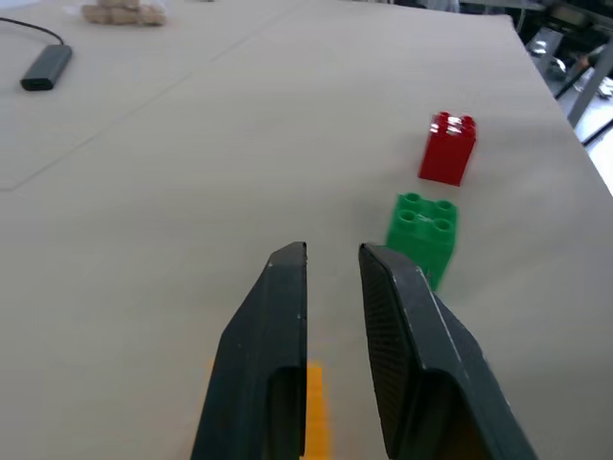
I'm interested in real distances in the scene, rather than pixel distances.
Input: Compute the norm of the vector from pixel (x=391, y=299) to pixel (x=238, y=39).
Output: 52.0 centimeters
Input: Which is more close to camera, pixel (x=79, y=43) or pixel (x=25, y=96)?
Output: pixel (x=25, y=96)
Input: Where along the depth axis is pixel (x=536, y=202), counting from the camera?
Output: 24.8 centimeters
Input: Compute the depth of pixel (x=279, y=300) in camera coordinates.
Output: 6.8 centimeters
